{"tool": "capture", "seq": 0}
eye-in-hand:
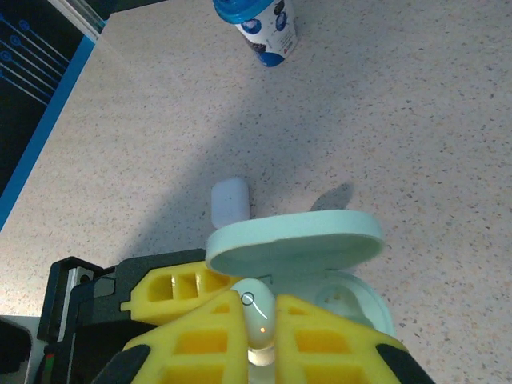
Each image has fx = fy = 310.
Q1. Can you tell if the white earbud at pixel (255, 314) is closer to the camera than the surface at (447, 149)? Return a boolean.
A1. true

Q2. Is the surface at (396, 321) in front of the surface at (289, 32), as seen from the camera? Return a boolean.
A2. true

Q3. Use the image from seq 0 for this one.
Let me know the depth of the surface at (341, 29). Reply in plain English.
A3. Maybe 39.9 centimetres.

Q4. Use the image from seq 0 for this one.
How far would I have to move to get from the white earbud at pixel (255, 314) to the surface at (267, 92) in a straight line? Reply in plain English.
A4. Somewhere around 36.0 centimetres.

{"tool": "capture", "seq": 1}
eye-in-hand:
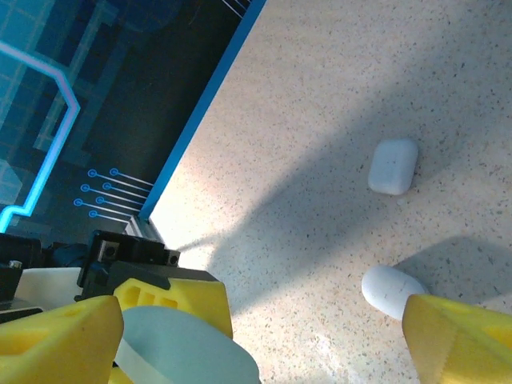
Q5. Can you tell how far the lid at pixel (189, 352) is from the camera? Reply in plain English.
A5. About 10.1 centimetres from the camera.

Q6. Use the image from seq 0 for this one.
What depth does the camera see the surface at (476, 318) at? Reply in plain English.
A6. It's 23.7 centimetres away.

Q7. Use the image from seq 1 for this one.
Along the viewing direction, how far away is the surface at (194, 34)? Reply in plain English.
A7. The surface at (194, 34) sits about 64.8 centimetres away.

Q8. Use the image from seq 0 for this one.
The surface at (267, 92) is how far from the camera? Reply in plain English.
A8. 40.7 centimetres from the camera.

